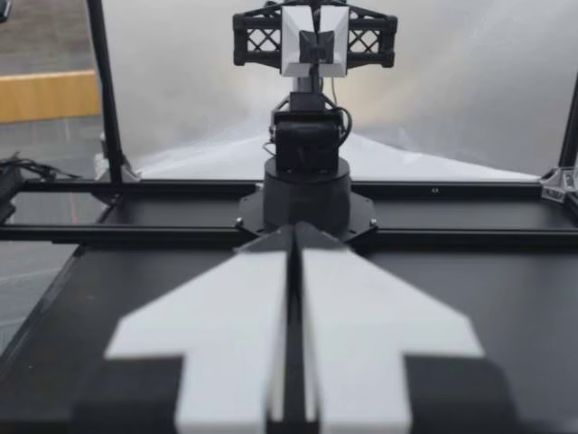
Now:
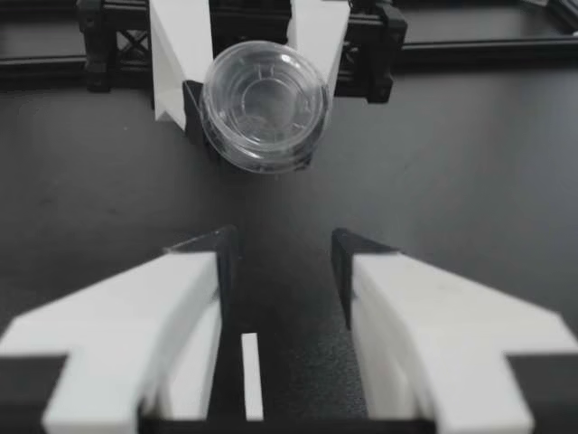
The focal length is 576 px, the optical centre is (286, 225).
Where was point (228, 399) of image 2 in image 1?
out of view
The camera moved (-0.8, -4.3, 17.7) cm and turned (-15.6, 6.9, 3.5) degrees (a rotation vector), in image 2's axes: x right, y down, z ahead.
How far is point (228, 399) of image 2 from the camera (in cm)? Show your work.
Same point in image 1: out of view, so can't triangulate
Depth ≈ 31.8 cm
